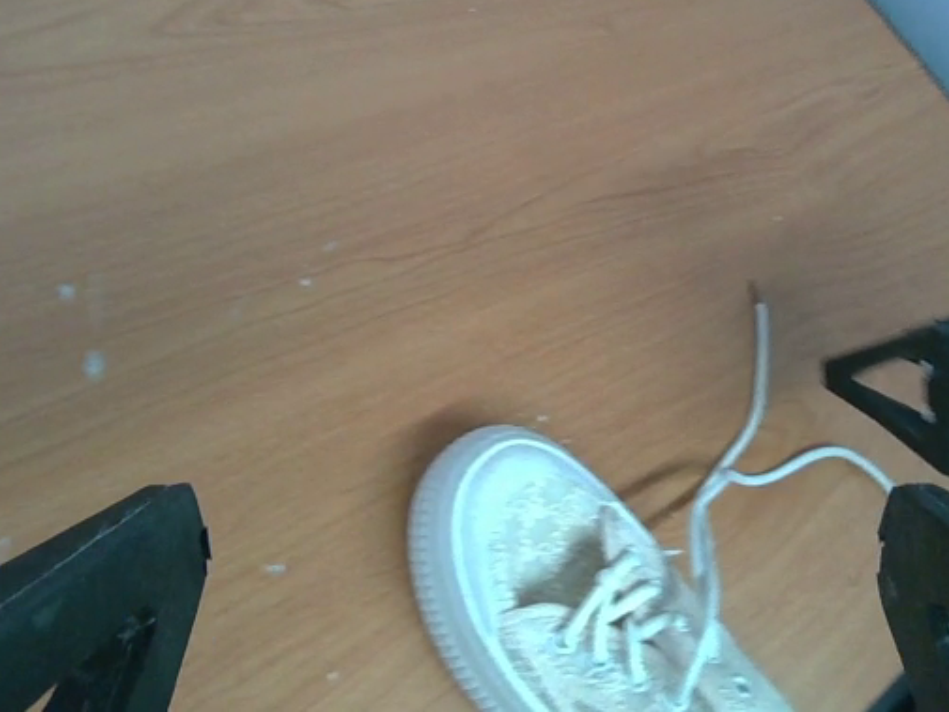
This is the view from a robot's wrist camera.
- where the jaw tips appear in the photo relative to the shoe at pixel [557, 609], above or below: above
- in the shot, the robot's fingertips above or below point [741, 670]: above
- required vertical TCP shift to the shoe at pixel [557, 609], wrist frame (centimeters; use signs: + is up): -17.8
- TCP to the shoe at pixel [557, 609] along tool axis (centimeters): 13.7
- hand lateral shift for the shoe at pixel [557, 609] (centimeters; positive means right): +0.7
